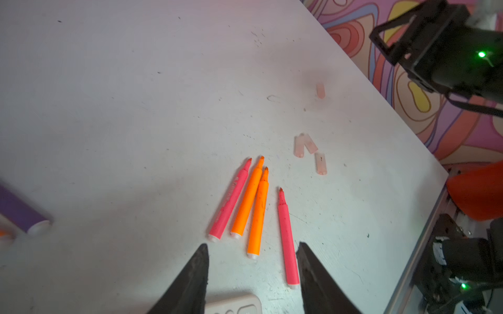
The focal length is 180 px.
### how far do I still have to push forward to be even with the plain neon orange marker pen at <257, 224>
11.1 cm

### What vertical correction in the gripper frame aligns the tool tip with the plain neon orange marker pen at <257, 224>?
Down 9.7 cm

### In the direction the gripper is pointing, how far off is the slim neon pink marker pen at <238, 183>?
14.5 cm

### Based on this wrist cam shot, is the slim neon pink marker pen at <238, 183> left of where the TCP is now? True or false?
True

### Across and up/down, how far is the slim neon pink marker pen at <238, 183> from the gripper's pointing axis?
Left 1.9 cm, down 6.0 cm

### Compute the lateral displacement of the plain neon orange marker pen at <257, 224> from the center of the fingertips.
Right 0.8 cm

